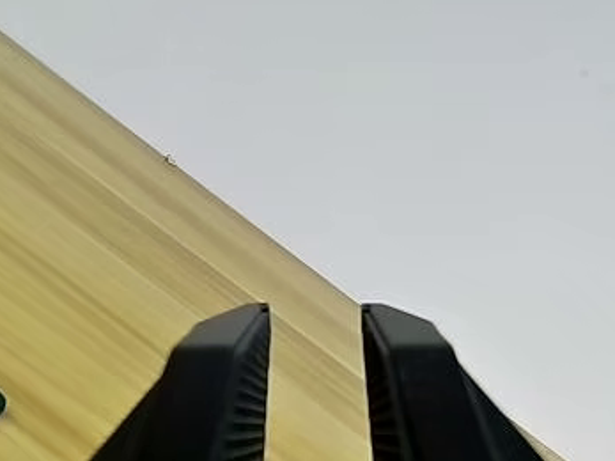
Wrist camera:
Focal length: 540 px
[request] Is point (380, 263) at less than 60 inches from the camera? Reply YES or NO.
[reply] YES.
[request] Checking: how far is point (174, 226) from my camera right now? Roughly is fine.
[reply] Approx. 22 inches.
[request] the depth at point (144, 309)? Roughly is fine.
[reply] Approx. 16 inches.
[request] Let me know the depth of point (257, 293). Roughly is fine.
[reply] Approx. 22 inches.
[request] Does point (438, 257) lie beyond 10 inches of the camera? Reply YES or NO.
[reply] YES.
